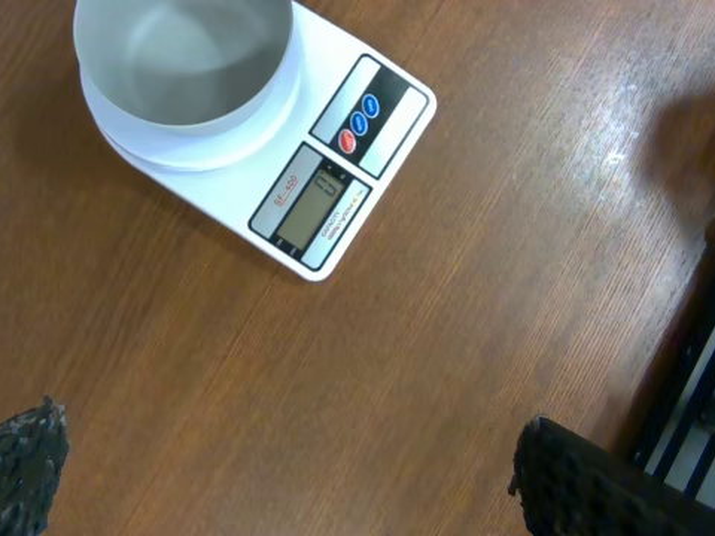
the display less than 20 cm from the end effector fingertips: no
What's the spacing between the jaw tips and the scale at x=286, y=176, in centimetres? 23.9 cm
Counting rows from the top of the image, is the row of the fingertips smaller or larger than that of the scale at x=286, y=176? larger
